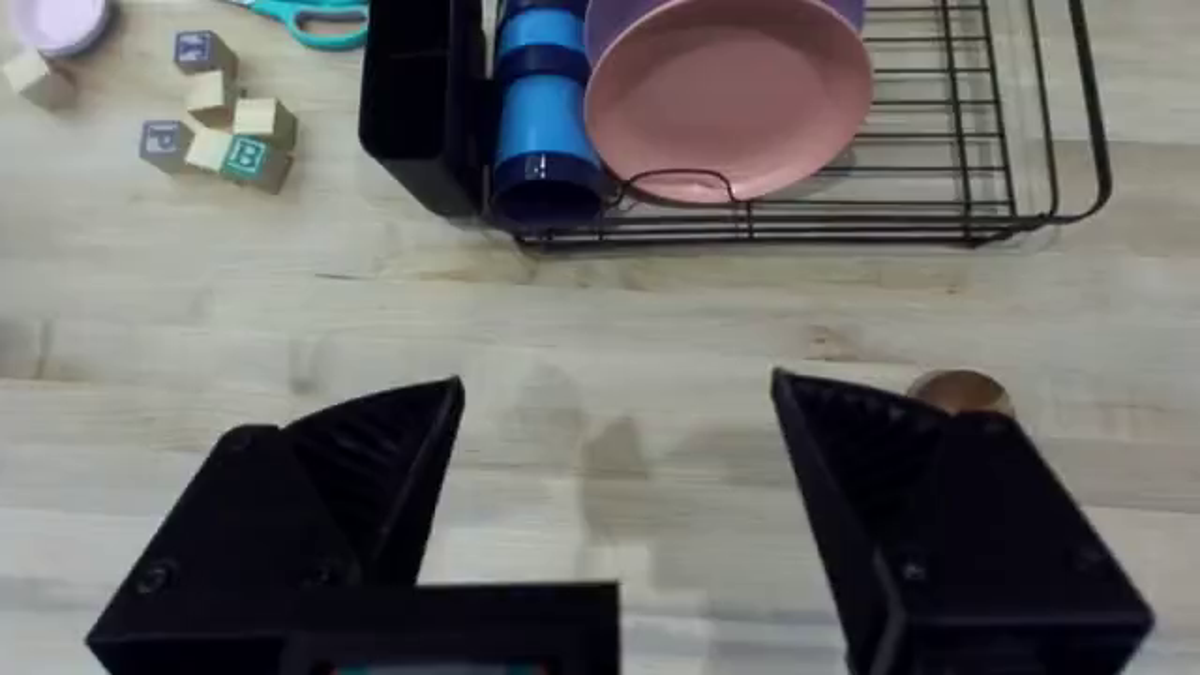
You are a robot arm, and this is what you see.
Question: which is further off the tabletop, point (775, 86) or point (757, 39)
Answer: point (757, 39)

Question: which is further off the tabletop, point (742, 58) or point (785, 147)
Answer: point (742, 58)

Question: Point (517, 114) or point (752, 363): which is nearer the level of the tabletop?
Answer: point (752, 363)

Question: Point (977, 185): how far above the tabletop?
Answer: approximately 0.0 centimeters

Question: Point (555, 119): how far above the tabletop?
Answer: approximately 9.1 centimeters

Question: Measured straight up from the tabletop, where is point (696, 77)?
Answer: approximately 11.1 centimeters

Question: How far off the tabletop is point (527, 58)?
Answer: approximately 9.1 centimeters

